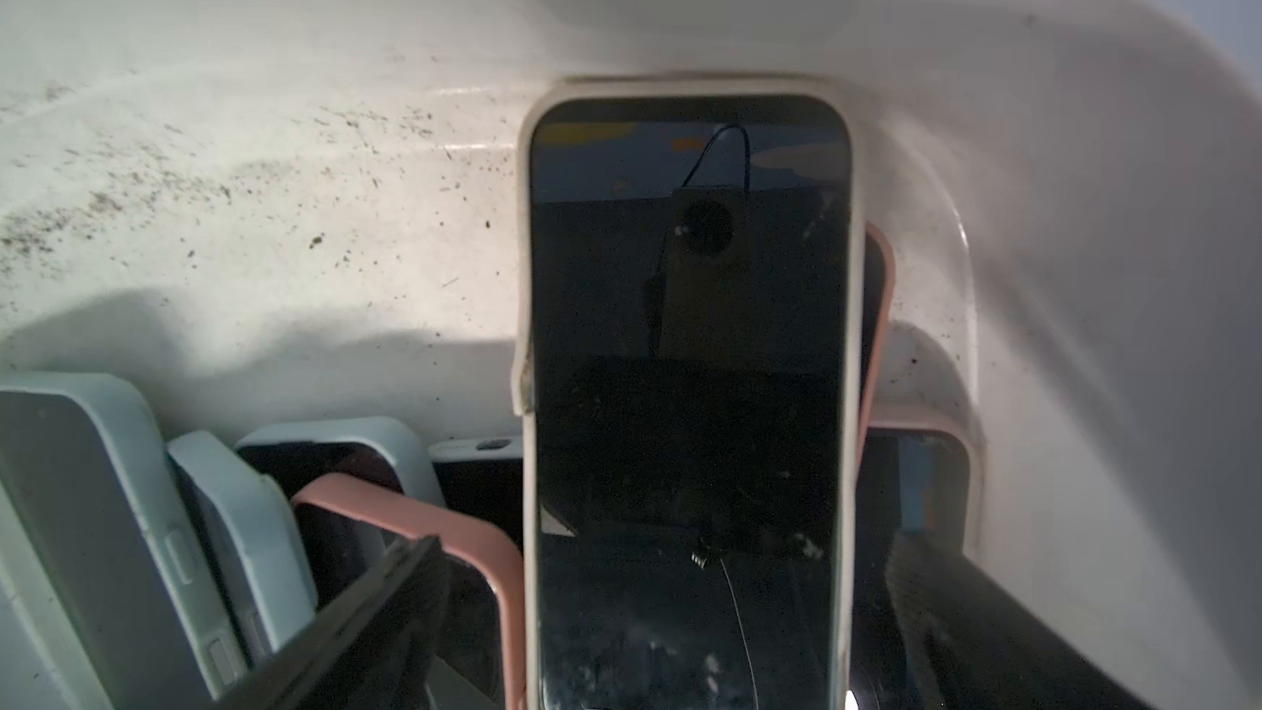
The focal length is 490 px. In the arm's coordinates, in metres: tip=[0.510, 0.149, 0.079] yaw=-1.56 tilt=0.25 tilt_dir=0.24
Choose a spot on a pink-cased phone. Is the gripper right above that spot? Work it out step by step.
Pink-cased phone: pixel (474, 541)
Spot straight below the gripper: (686, 519)
Gap right in the image ≈ -0.054 m
Gap up in the image ≈ -0.013 m
Image right, in the arm's axes = (cos(yaw), sin(yaw)) = (cos(-1.56), sin(-1.56)) = (0.011, -1.000)
Image up, in the arm's axes = (-sin(yaw), cos(yaw)) = (1.000, 0.011)
Move = gap right × image right + gap up × image up = -0.054 × (0.011, -1.000) + (-0.013) × (1.000, 0.011) = (-0.014, 0.054) m
New position = tip + move = (0.510, 0.149) + (-0.014, 0.054) = (0.496, 0.203) m
Length of the move = √((-0.014)² + 0.054²) = 0.056 m
Lined up (within 0.02 m)? 0.056 ≥ 0.02, so no
